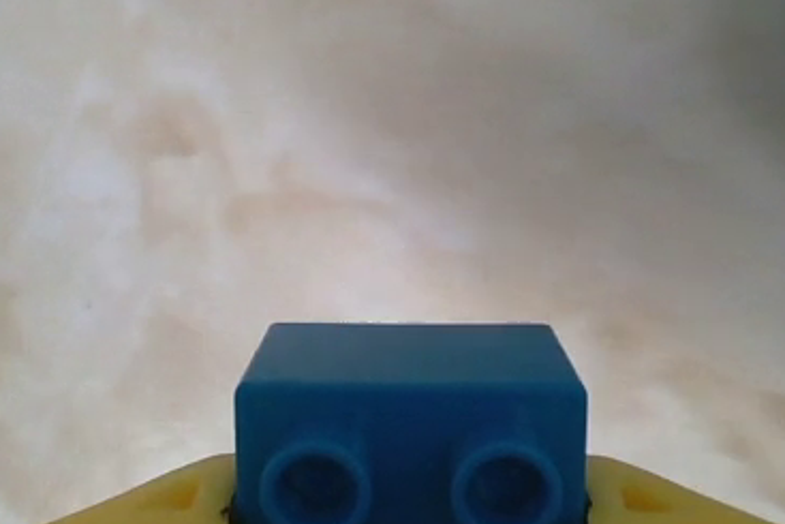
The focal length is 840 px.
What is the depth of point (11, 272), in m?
0.17
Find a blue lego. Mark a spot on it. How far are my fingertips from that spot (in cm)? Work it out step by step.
Where the fingertips would meet: pixel (410, 506), depth ~ 9.3 cm
Blue lego: pixel (411, 501), depth ~ 7.4 cm
Forward = object depth - fingertip depth = 7.4 - 9.3 = -1.9 cm
Right of the fingertips ~ 0.0 cm
Down from the fingertips ~ -0.8 cm
Distance = sqrt(forward**2 + right**2 + down**2) = sqrt((-1.9)**2 + 0.0**2 + (-0.8)**2) = 2.1 cm
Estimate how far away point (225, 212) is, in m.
0.17
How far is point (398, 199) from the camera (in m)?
0.16
